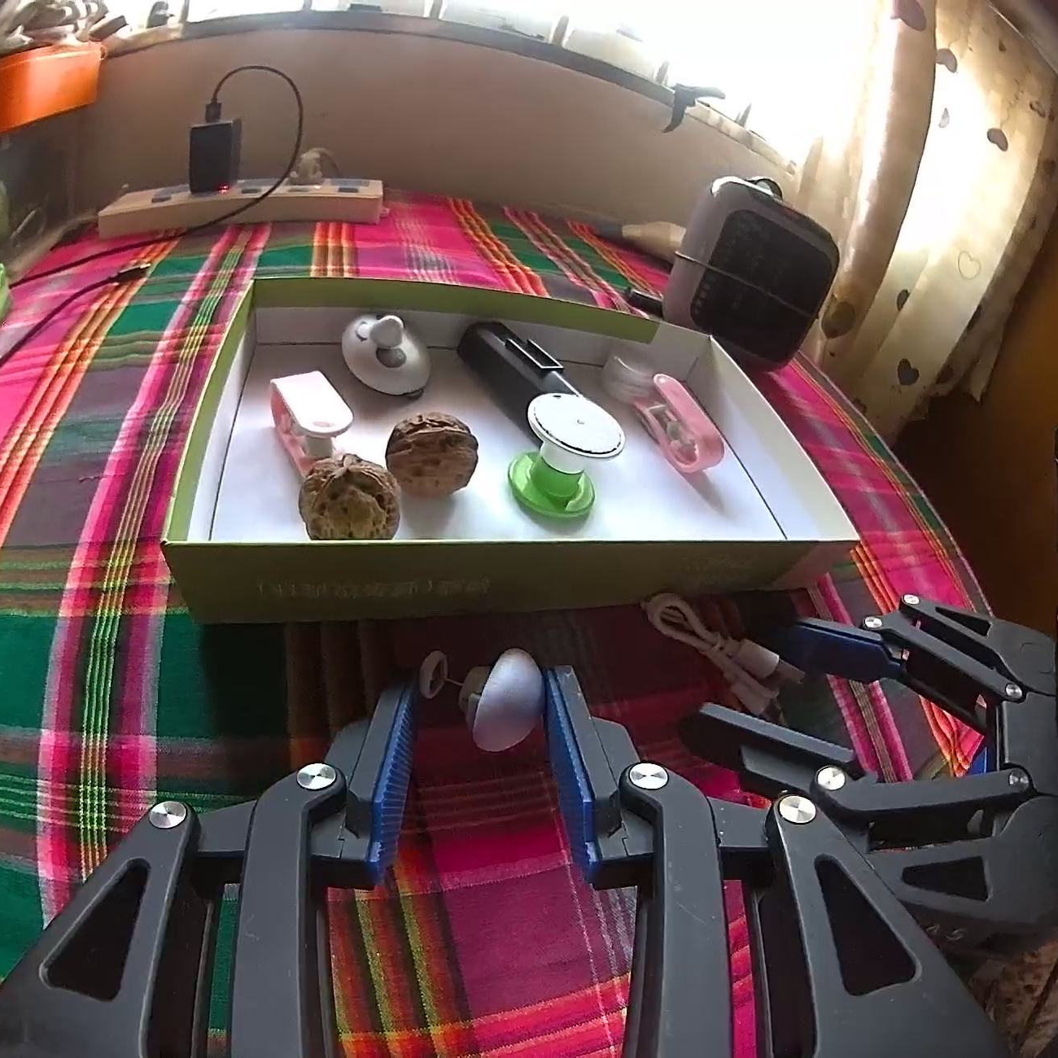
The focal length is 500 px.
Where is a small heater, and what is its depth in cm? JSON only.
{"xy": [756, 277], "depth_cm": 26.9}
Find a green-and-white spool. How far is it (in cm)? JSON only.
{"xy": [561, 465], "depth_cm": 16.3}
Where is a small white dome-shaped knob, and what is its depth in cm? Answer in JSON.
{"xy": [508, 710], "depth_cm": 10.9}
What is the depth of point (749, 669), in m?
0.15
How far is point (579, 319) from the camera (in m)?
0.23
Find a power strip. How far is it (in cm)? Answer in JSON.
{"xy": [243, 208], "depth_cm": 29.8}
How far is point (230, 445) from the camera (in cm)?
16.2
